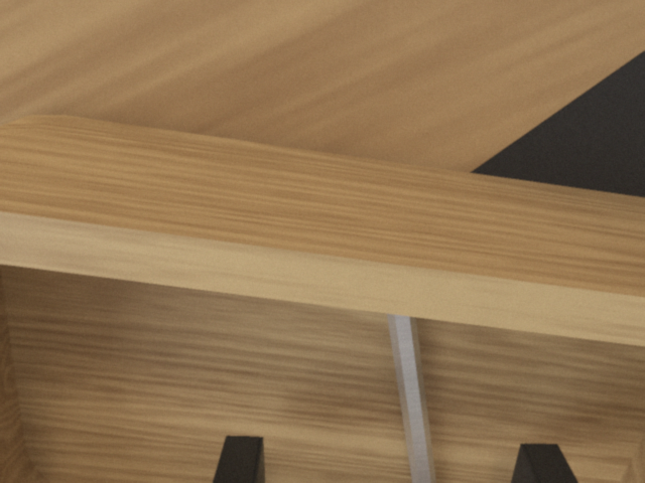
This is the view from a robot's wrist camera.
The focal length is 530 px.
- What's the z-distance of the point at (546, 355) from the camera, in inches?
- 5.2 inches
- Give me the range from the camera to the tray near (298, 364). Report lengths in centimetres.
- 13.6 centimetres
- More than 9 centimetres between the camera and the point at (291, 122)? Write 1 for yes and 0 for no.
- 1
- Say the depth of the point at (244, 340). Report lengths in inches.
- 5.2 inches
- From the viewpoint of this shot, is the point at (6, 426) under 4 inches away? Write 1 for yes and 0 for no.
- 0
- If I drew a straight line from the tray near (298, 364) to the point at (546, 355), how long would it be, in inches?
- 2.5 inches
